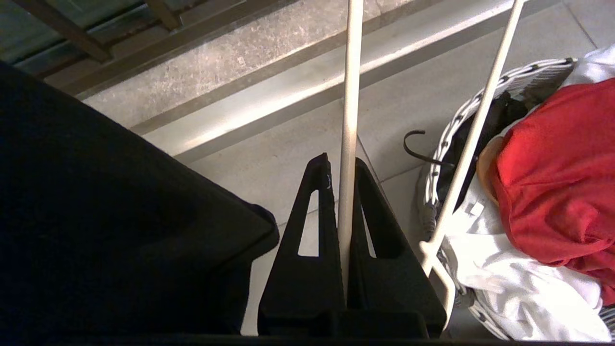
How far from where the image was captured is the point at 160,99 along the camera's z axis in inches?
21.35

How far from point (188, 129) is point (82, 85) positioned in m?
0.204

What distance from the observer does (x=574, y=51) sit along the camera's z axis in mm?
727

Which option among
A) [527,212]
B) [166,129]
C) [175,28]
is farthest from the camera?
[166,129]

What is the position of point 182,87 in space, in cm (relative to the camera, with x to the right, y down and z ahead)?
(-21.5, -15.5, 54.1)

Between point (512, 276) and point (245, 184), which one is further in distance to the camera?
point (245, 184)

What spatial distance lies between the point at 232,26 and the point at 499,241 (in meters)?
0.518

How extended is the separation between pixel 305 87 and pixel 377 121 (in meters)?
0.193

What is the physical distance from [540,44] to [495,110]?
46.0 centimetres

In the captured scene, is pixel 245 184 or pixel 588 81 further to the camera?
pixel 245 184

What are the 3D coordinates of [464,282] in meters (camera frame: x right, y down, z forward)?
(0.193, 0.129, 0.384)

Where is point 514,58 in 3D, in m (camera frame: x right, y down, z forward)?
(0.490, -0.283, 0.740)

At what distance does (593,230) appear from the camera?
30.7 centimetres

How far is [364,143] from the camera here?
74.9 cm

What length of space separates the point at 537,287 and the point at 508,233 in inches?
2.86

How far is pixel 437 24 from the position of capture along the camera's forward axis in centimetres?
66.9

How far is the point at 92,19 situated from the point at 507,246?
0.668m

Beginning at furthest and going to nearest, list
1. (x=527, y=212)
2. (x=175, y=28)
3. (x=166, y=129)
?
(x=166, y=129)
(x=175, y=28)
(x=527, y=212)

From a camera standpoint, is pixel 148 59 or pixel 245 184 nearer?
pixel 148 59

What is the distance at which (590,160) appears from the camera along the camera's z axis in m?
0.311

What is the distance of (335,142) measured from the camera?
760mm

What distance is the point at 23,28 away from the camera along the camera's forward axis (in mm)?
457

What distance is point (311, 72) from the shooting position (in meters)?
0.651
